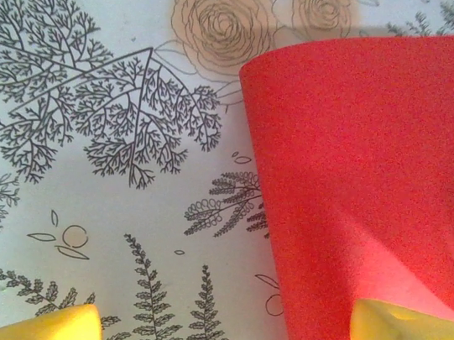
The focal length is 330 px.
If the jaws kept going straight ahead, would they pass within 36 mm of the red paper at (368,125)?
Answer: no
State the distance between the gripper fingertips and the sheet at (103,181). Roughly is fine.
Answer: approximately 58 mm
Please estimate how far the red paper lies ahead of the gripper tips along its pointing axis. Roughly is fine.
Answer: approximately 34 mm
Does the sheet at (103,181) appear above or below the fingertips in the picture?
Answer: above
